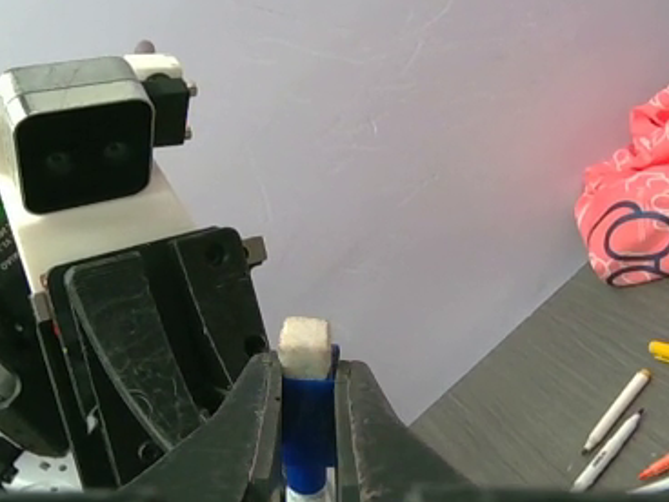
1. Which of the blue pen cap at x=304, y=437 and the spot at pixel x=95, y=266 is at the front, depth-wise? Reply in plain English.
Checking the blue pen cap at x=304, y=437 against the spot at pixel x=95, y=266, the one with less depth is the blue pen cap at x=304, y=437.
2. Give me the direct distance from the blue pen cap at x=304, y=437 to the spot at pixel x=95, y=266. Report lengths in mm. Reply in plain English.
Taking depth into account, the blue pen cap at x=304, y=437 and the spot at pixel x=95, y=266 are 100 mm apart.
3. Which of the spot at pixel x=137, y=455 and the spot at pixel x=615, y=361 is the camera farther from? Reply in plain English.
Comparing the spot at pixel x=137, y=455 with the spot at pixel x=615, y=361, the object at greater depth is the spot at pixel x=615, y=361.
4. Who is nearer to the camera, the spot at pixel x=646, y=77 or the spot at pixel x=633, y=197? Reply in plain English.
From the camera's viewpoint, the closer of the spot at pixel x=646, y=77 and the spot at pixel x=633, y=197 is the spot at pixel x=633, y=197.
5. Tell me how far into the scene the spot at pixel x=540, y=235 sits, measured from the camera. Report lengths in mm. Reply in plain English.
The spot at pixel x=540, y=235 appears at a camera distance of 828 mm.
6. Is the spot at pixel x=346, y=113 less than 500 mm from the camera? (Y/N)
N
